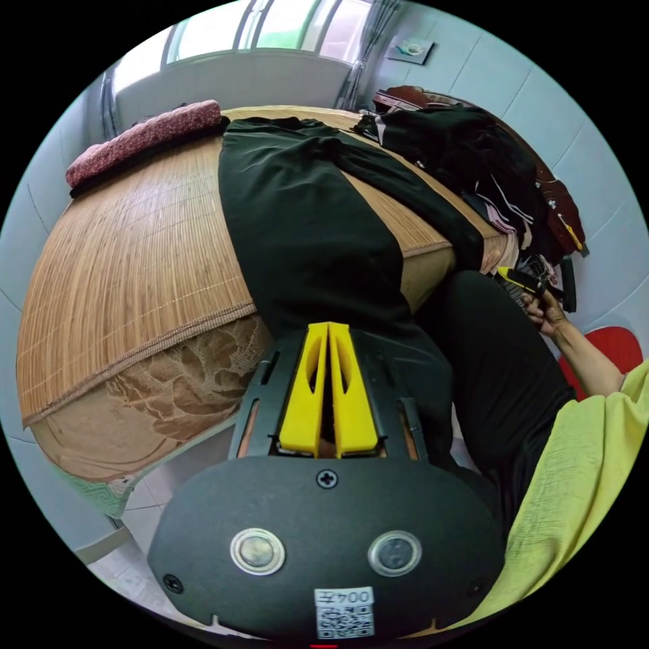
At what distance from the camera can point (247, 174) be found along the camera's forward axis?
24.7 cm

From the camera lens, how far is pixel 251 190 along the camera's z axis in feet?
0.762

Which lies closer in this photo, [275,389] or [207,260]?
[275,389]

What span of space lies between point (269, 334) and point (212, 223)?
0.180m

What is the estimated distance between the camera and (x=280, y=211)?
0.222 meters

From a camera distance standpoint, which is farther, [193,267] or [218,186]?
[218,186]

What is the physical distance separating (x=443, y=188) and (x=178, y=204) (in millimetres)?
811

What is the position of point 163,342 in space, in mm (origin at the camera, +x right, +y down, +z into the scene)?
(-153, 11, 142)

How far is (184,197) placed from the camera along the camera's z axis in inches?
8.78

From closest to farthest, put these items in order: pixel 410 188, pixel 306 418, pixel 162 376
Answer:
1. pixel 306 418
2. pixel 162 376
3. pixel 410 188

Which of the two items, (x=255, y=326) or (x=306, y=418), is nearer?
(x=306, y=418)

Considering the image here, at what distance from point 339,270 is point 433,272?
0.211 meters

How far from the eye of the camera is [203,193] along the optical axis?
9.23 inches

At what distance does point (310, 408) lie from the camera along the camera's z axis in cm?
7.3

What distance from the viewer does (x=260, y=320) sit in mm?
183

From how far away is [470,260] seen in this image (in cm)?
33.9

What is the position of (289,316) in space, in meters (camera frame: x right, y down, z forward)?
(-0.035, -0.014, 0.182)

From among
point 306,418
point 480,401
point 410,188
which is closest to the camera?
point 306,418

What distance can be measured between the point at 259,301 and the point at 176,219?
20.9cm

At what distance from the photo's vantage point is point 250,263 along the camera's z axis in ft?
0.623

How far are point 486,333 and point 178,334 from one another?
0.401 m

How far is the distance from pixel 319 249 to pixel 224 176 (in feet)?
0.822

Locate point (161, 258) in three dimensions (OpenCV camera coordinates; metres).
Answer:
(-0.204, -0.088, 0.173)
